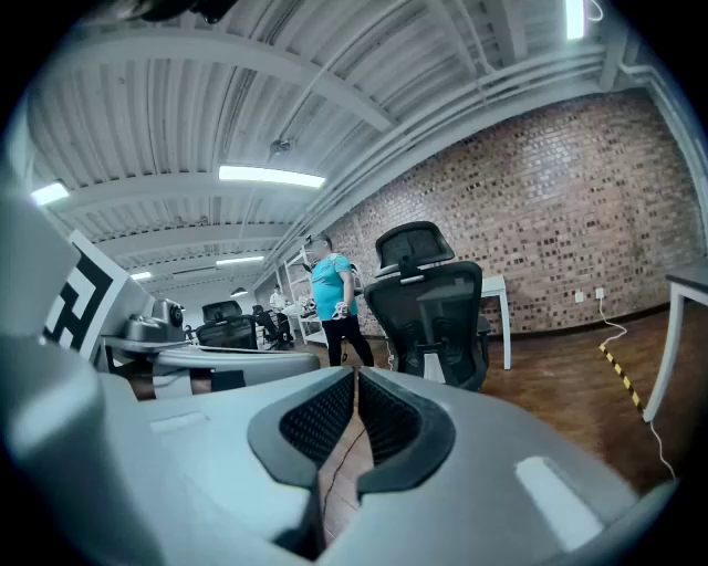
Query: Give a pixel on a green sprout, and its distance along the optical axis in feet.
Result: I can't find the green sprout in this picture.
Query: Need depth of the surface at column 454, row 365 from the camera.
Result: Approximately 2.2 ft.
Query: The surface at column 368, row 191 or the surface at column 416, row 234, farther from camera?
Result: The surface at column 368, row 191 sits farther back.
